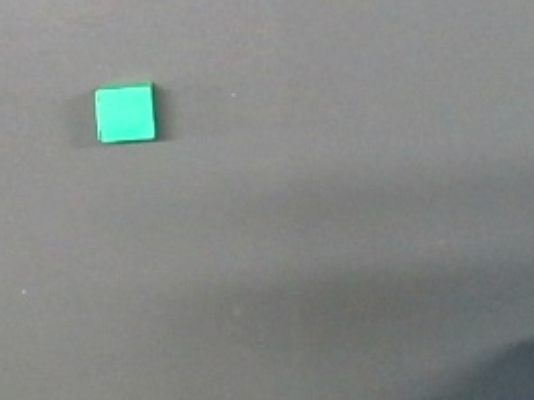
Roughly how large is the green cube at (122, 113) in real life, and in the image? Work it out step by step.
Real size: about 4.1 cm
Edges: (96, 115), (154, 112)
Size in pixels = sqrt((154 - 96)^2 + (115 - 112)^2) = 58 px
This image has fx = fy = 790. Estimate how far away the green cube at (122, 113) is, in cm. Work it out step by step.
Distance = focal length * real size / size in pixels = 790 * 4.1 / 58 = 55.8 cm
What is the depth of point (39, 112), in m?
0.559
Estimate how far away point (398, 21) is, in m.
0.540
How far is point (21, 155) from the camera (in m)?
0.566
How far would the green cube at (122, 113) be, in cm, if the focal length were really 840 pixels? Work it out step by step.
Distance = focal length * real size / size in pixels = 840 * 4.1 / 58 = 59.4 cm
